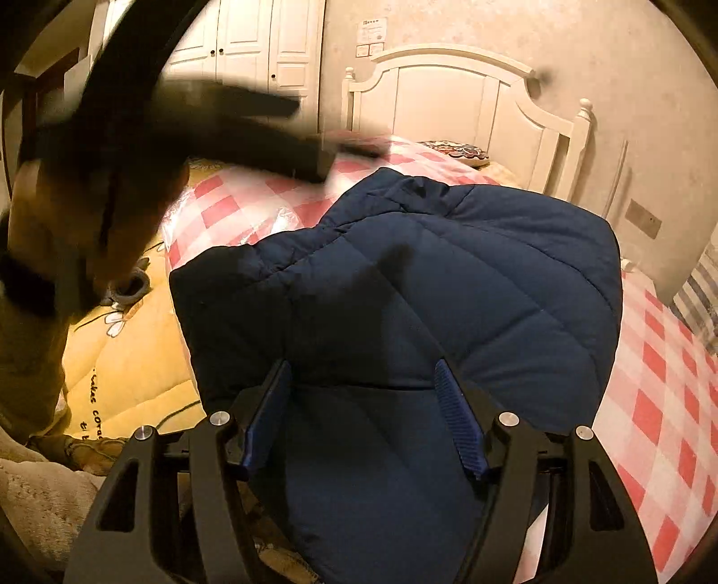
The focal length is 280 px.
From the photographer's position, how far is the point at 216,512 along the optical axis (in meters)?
0.039

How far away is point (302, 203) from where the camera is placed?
0.359m

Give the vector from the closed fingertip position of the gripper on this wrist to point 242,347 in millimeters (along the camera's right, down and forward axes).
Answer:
(-61, -11, 0)

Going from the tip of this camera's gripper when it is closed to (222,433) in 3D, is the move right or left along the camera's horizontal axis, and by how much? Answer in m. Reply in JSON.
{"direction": "left", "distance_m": 0.041}

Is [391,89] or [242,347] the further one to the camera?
[391,89]

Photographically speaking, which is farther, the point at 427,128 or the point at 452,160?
the point at 427,128

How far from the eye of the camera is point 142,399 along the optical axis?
29.3 centimetres

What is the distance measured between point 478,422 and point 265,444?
0.215 feet

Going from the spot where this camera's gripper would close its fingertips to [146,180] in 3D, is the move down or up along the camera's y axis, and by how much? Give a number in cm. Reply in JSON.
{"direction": "up", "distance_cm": 7.5}

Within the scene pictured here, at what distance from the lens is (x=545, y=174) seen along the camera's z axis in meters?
0.903

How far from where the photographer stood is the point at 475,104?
3.256 feet

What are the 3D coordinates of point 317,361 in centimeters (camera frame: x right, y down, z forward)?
(-2.1, 3.1, 13.0)

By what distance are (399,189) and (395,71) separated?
155.7 cm

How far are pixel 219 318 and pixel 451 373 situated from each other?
0.382 ft

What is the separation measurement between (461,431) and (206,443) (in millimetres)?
78

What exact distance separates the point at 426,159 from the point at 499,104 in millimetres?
830

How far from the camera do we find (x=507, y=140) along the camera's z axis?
0.970 m

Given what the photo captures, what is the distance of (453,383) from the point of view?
9.3cm

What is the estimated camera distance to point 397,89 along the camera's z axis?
4.123 feet

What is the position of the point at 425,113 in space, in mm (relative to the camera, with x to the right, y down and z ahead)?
(344, -980, 1218)

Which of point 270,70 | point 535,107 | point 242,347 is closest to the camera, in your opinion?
point 242,347

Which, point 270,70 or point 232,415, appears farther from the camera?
point 270,70

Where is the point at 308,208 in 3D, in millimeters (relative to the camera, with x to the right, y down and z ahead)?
(-70, -119, 353)

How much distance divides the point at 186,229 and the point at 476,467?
444mm

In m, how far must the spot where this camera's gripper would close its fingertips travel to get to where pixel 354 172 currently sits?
0.385

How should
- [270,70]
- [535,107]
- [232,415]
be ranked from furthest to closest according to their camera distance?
1. [270,70]
2. [535,107]
3. [232,415]

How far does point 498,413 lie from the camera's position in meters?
0.072
